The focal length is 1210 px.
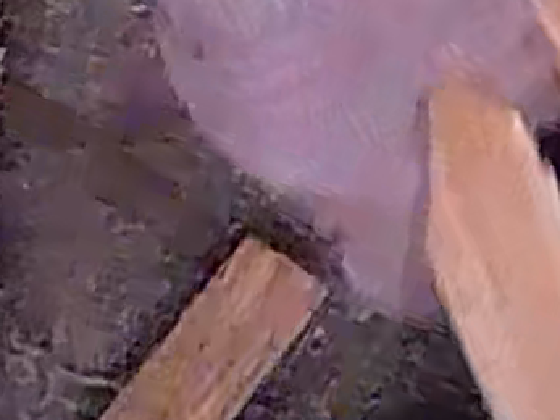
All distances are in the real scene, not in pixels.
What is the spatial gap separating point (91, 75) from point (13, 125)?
0.043m

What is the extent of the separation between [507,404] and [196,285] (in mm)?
217

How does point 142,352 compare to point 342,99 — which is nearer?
point 342,99

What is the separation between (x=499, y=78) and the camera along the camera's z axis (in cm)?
32.5

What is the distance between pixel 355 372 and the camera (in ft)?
1.659

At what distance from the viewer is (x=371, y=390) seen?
49.9 cm

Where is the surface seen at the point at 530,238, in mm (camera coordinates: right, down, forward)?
(72, 8, 340)

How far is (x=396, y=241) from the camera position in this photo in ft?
1.087

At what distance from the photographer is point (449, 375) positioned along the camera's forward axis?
48.8 cm

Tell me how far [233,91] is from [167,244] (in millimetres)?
223

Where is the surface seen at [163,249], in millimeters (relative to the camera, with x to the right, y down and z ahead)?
(-50, 17, 536)

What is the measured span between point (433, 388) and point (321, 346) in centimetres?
5.4

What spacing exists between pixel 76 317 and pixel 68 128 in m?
0.091

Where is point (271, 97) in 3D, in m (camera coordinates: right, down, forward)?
(-0.002, -0.029, 0.314)

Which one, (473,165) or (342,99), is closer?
(342,99)

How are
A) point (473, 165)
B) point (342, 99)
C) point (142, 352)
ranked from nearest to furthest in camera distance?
point (342, 99) < point (473, 165) < point (142, 352)

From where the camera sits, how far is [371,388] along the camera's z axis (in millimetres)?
499

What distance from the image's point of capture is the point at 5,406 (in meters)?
0.516

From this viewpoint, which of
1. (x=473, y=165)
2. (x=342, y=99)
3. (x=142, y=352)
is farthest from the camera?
(x=142, y=352)

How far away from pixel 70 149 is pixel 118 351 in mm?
99

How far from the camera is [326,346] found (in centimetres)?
51.4

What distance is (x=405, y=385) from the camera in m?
0.494
